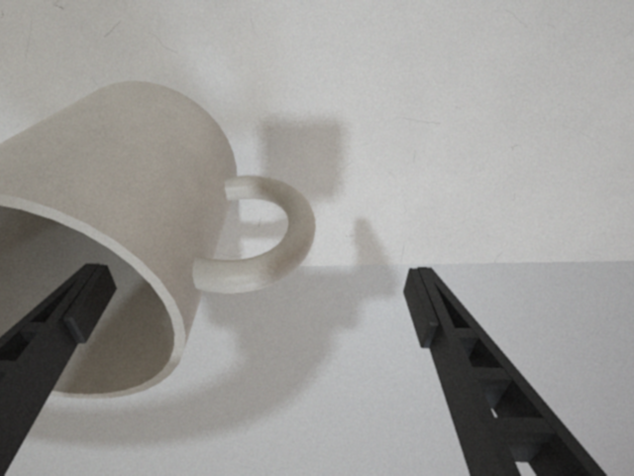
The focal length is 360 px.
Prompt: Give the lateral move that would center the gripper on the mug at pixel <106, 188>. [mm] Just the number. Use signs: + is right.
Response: -37

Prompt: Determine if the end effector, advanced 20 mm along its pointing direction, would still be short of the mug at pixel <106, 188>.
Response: no

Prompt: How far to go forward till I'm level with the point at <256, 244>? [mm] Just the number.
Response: 89

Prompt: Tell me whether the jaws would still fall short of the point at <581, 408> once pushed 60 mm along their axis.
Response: yes

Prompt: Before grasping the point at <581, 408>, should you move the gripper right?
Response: yes

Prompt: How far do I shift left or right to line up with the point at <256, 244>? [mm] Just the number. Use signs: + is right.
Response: -13

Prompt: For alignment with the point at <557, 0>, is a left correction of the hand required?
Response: no

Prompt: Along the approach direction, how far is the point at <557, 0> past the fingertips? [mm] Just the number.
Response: 90

